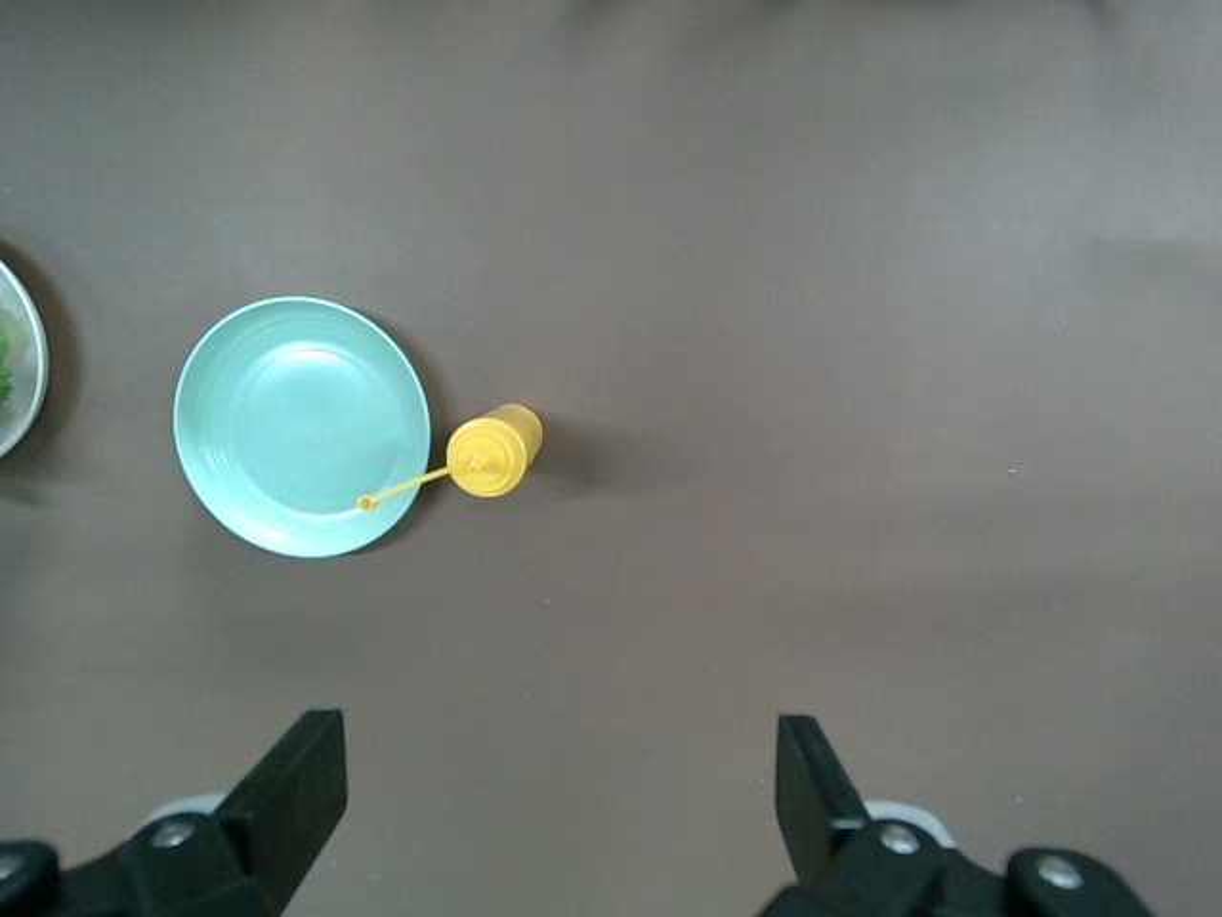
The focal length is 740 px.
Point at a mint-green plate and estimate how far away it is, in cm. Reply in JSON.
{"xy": [298, 402], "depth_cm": 57.6}
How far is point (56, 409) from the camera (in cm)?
58.8
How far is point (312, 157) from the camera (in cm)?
55.3
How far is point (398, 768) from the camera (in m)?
0.63
